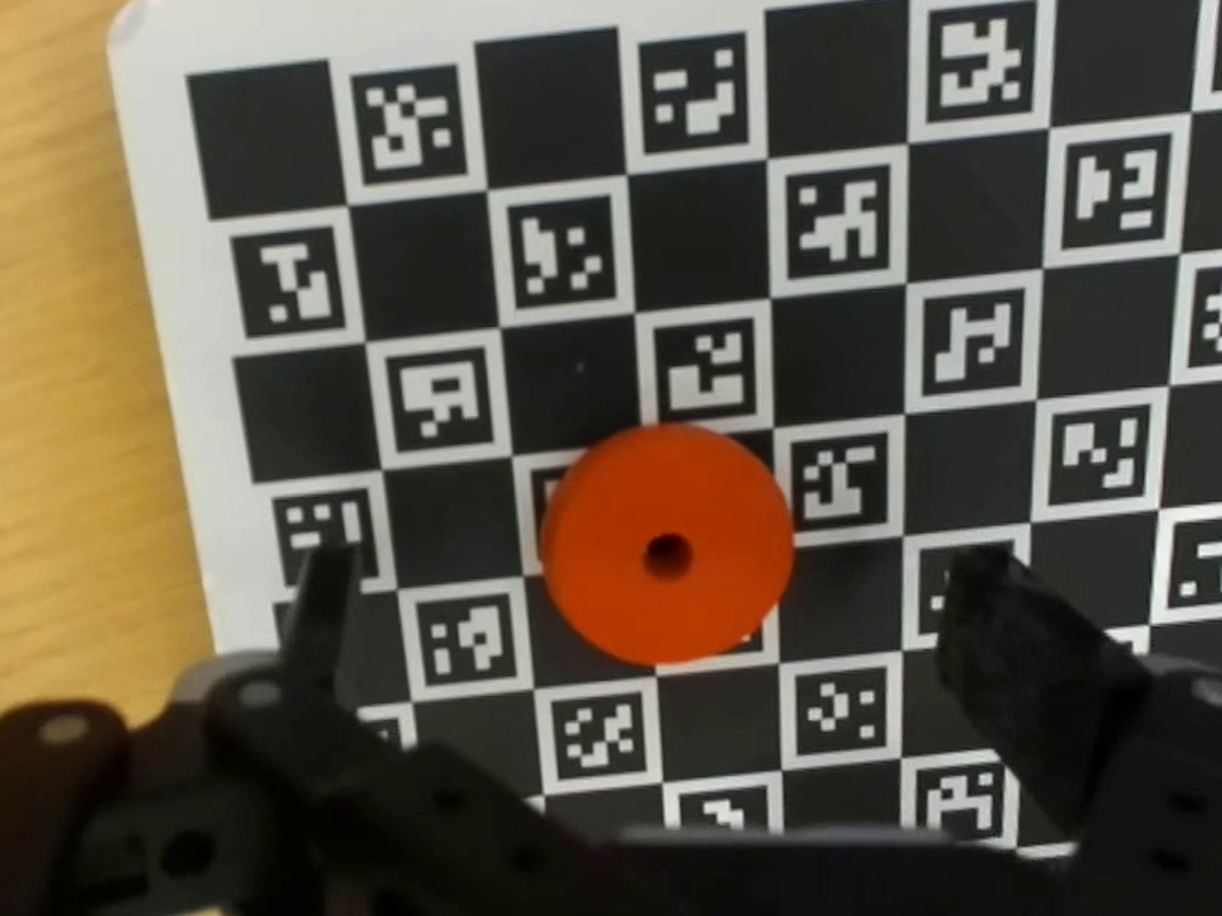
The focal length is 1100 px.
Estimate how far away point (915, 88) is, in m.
0.155
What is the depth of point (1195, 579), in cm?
17.7
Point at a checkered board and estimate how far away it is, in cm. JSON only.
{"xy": [907, 192], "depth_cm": 15.9}
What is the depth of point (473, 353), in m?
0.165
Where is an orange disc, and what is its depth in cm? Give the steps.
Pixel: (666, 523)
Edges: (541, 544), (791, 544)
Span in pixels = 791 - 541 = 250 px
Real span ≈ 3.7 cm
Depth = focal length · real span / span in pixels = 1100 · 3.7 / 250 = 16.3 cm
